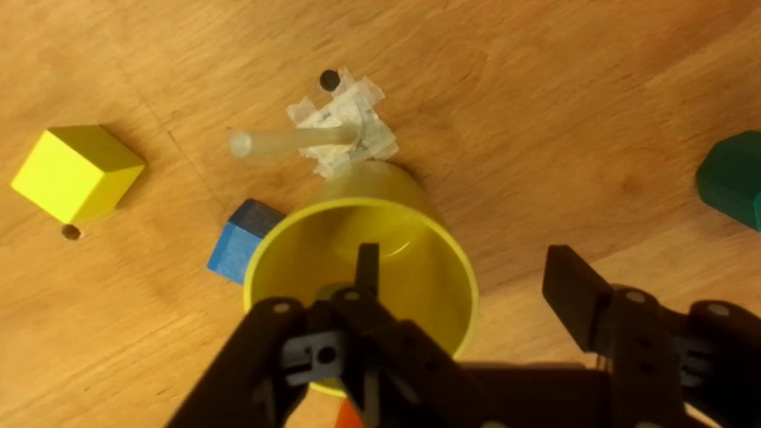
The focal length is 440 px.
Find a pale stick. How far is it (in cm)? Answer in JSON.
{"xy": [292, 139], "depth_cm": 13.9}
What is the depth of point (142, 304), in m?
0.248
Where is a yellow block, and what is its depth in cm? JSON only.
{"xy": [71, 176], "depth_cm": 18.8}
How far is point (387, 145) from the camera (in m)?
0.207
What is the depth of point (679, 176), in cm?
21.0
